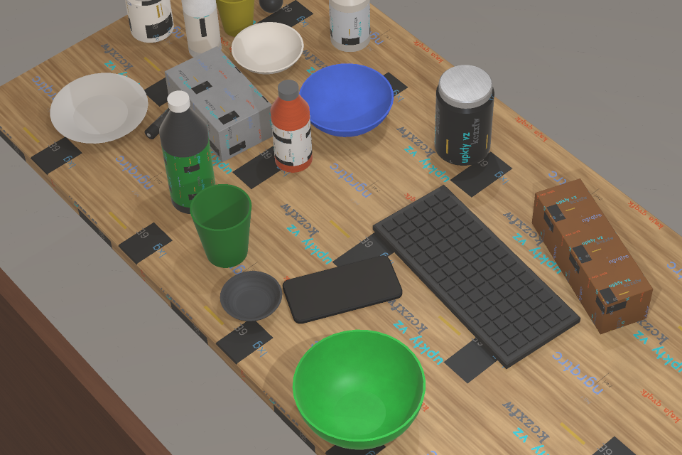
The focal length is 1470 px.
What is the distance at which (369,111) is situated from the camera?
226.5cm

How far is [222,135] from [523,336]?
1.782ft

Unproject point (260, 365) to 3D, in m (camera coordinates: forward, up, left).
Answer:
(1.976, -0.185, 0.109)

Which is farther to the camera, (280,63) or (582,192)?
(280,63)

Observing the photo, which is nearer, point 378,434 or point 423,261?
point 378,434

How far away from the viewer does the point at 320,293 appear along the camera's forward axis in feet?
6.693

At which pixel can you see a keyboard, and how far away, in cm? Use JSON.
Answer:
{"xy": [476, 276], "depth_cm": 204.0}

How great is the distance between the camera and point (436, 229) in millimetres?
2097

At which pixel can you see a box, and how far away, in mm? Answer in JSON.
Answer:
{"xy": [591, 256], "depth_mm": 1992}

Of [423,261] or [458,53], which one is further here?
[458,53]

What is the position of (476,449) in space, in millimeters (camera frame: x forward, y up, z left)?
(1884, -285, -174)

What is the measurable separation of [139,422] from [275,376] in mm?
459

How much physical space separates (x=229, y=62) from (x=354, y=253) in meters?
0.381

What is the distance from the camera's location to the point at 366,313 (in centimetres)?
202.6

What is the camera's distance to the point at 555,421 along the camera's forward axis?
1.907 metres

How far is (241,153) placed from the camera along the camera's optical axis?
2.223m

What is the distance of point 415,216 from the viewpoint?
211.6 cm

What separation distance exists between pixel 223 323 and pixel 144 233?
8.01 inches

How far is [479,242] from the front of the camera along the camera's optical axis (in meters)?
2.078
